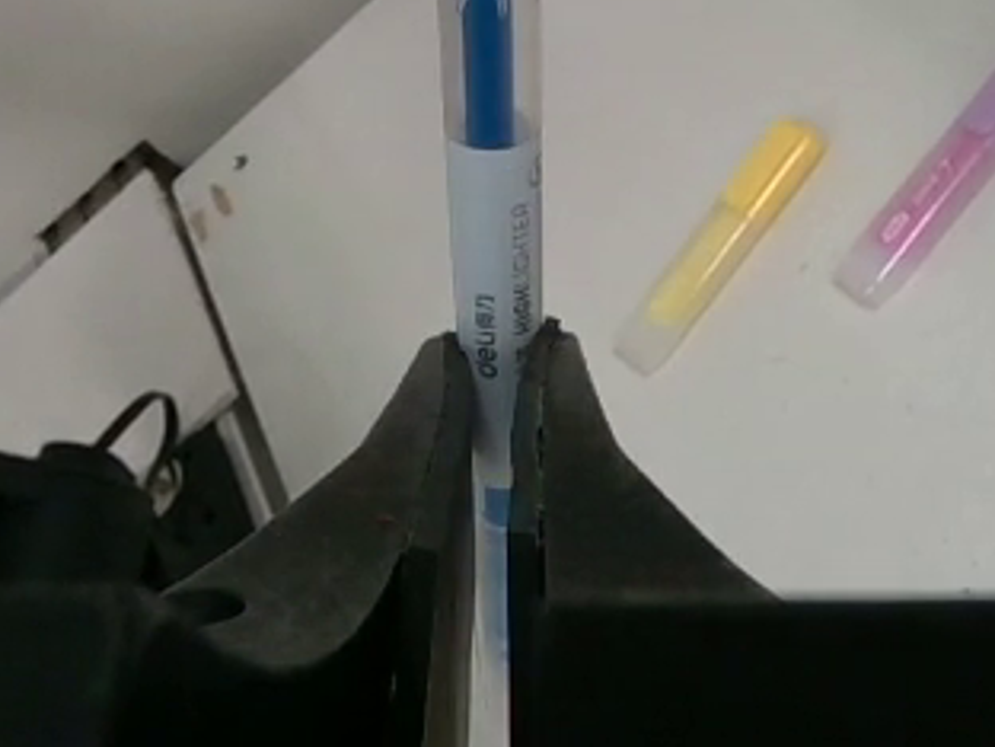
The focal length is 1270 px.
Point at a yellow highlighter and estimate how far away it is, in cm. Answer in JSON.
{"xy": [719, 241], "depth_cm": 50.5}
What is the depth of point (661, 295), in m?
0.511
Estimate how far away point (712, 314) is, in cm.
50.3
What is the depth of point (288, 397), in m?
0.604
